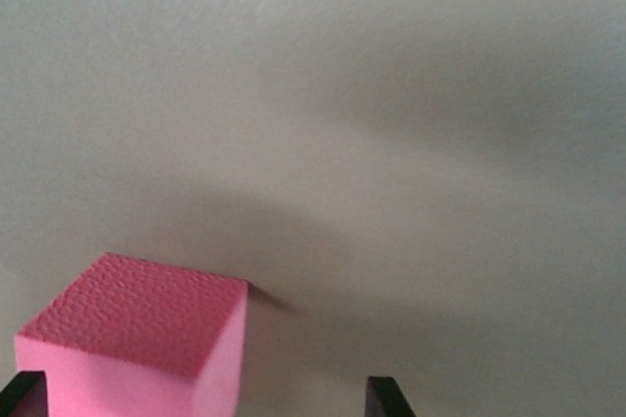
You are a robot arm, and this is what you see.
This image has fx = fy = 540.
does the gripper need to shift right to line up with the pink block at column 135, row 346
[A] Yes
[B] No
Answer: B
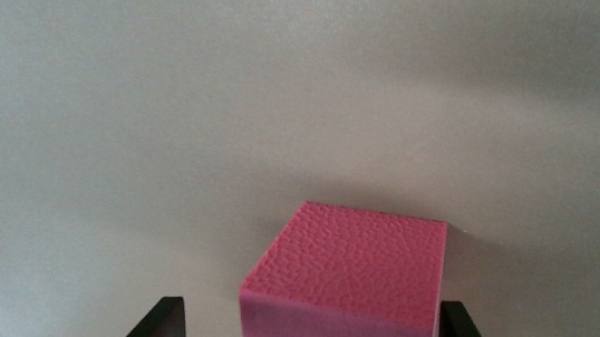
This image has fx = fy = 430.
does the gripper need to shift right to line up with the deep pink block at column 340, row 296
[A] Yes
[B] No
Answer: A
